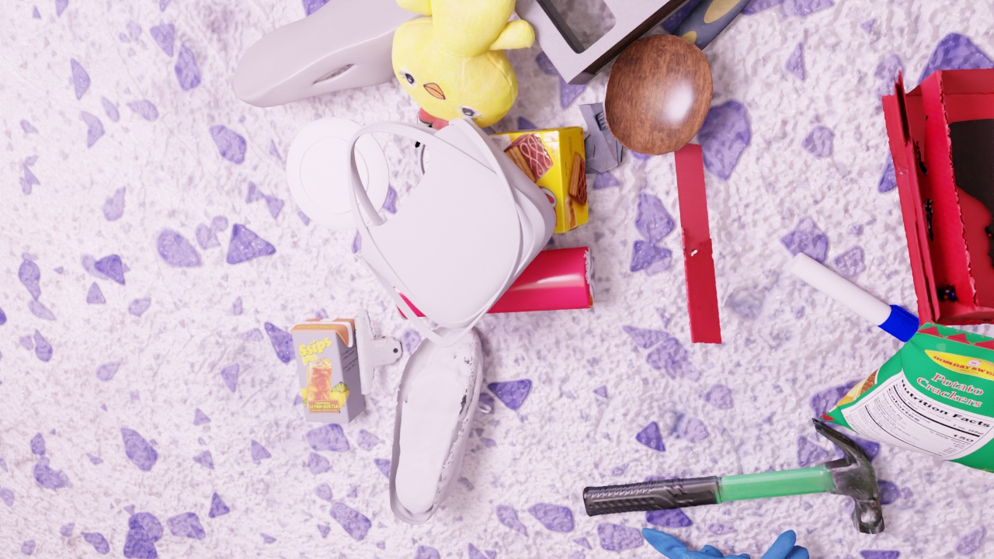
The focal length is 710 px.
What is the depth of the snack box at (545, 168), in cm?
75.1
